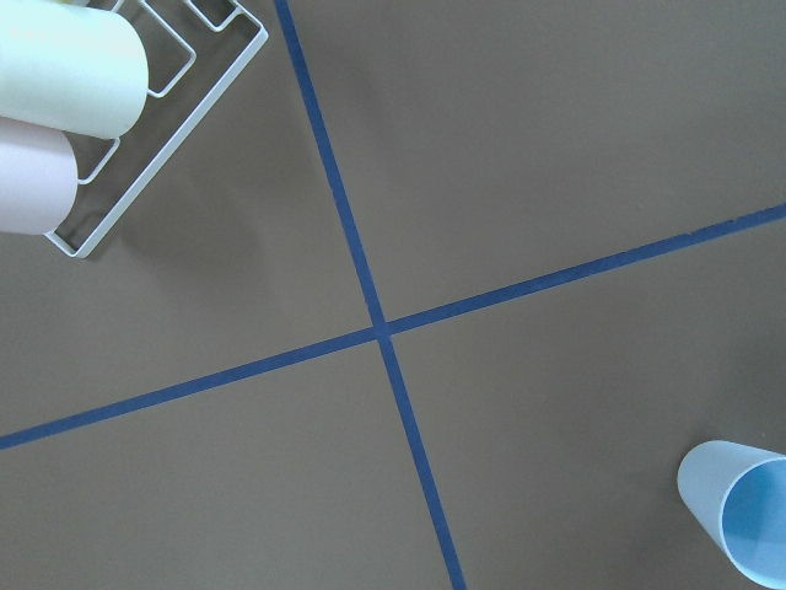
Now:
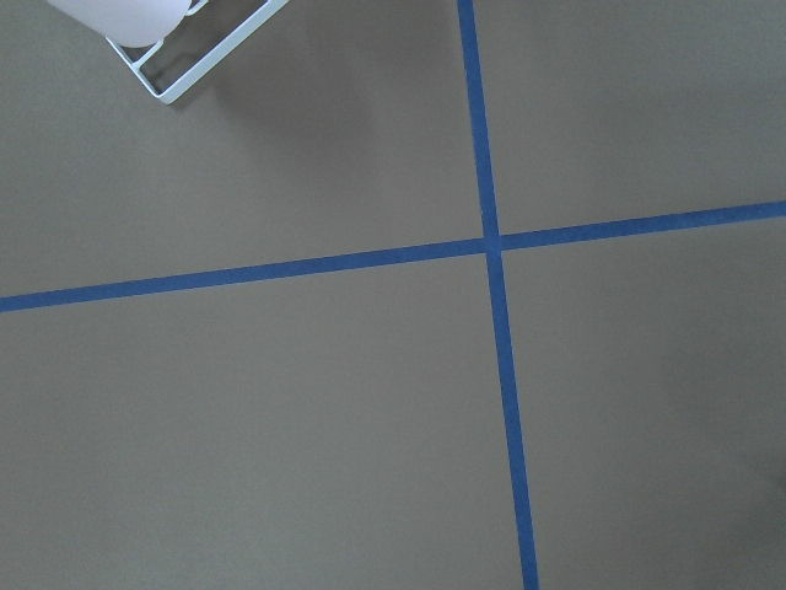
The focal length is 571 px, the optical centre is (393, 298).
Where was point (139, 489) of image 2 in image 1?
out of view
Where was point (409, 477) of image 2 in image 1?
[347, 545]
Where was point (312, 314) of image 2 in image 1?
[238, 417]
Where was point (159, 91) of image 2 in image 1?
[74, 249]
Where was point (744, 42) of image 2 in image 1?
[561, 124]
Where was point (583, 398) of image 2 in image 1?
[483, 450]
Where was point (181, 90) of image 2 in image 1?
[93, 244]
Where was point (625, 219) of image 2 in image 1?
[489, 290]
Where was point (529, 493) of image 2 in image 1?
[453, 540]
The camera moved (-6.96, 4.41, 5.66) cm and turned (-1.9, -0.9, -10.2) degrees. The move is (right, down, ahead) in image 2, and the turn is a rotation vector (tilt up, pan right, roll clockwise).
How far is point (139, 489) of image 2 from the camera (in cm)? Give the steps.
Match in image 1: out of view, so can't triangulate
Estimated depth: about 39.3 cm
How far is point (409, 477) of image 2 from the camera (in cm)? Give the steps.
Match in image 1: (347, 545)
Lens distortion: small
With the camera's turn undone = (347, 545) rotated by (1.9, 0.9, 10.2) degrees = (316, 512)
Shift in x = 316 - 409 = -93 px
Pixels from centre = 316 - 393 = -77 px
Depth = (focal length * move right - pixels from centre * move ahead) / shift = (571 * (-6.96) - (-77) * 5.66) / (-93) = (-3974.16 - (-435.82)) / (-93) = -3538.34 / (-93) = 38.0 cm
